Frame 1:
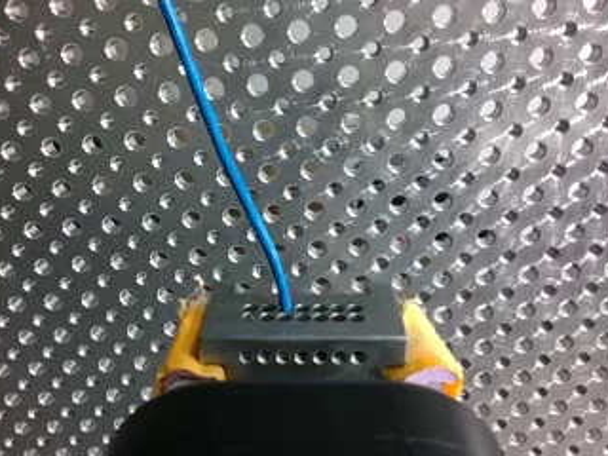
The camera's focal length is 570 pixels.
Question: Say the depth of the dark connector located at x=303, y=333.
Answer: 0.113 m

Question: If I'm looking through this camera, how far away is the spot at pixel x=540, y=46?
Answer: 0.244 m

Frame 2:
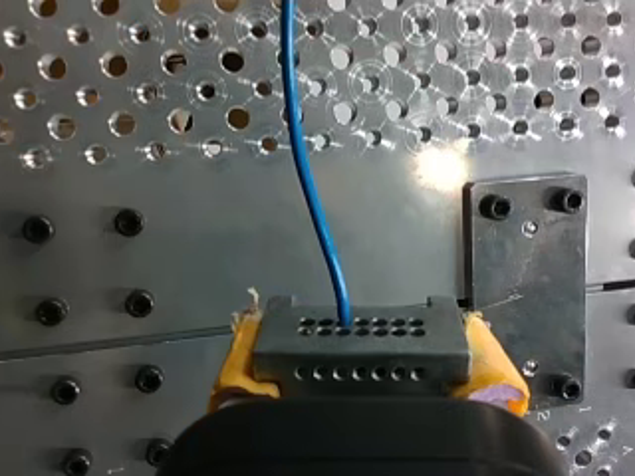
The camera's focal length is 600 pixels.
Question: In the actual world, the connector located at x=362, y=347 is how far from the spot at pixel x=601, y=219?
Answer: 0.180 m

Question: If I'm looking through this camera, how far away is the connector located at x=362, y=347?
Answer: 0.109 m

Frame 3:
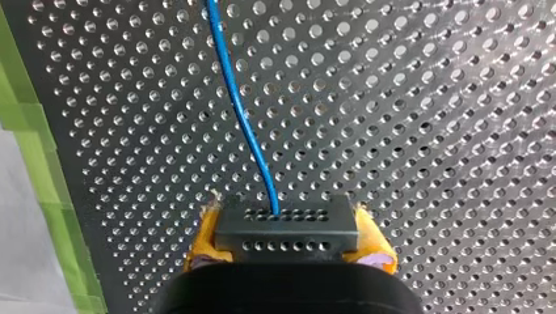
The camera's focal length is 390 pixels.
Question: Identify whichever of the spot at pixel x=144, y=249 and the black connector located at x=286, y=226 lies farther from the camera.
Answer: the spot at pixel x=144, y=249

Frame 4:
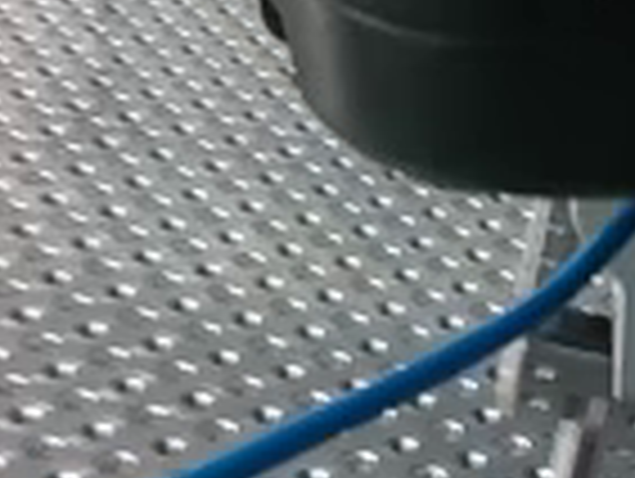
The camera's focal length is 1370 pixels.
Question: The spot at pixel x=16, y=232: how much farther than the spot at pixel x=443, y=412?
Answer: 0.070 m

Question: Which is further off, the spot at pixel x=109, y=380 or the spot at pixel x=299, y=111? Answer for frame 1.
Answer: the spot at pixel x=109, y=380

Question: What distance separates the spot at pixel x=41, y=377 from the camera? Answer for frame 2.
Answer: 0.227 m

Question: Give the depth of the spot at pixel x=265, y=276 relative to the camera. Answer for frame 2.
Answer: 0.232 m

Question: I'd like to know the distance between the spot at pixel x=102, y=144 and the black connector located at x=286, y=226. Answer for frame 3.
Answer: 0.306 m

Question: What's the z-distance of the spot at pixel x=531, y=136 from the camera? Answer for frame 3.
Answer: 0.300 m

